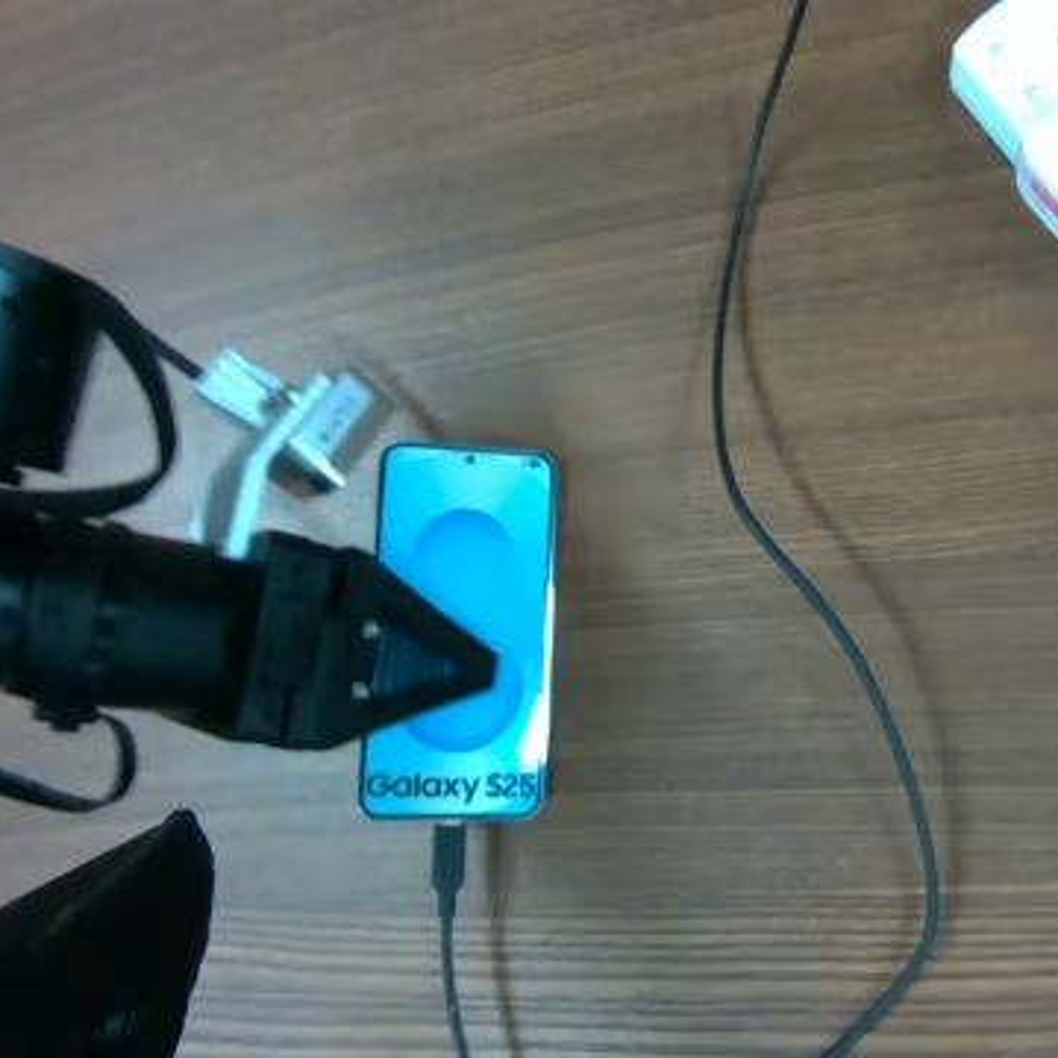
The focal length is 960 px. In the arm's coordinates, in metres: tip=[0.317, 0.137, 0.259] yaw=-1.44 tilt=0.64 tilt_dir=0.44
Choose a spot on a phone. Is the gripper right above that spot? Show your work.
Phone: at (454, 765)
Going straight down, the gripper lands at: (833, 745)
Error right in the picture ≈ -0.138 m
Error up in the picture ≈ -0.008 m
Picture right, in the arm's axes = (cos(yaw), sin(yaw)) = (cos(-1.44), sin(-1.44)) = (0.130, -0.991)
Picture up, in the arm's axes = (-sin(yaw), cos(yaw)) = (0.991, 0.130)
Move = error right × picture right + error up × picture up = -0.138 × (0.130, -0.991) + (-0.008) × (0.991, 0.130) = (-0.026, 0.136) m
New position = tip + move = (0.317, 0.137) + (-0.026, 0.136) = (0.291, 0.273) m
Length of the move = √((-0.026)² + 0.136²) = 0.138 m
Lined up (within 0.02 m)? 0.138 ≥ 0.02, so no
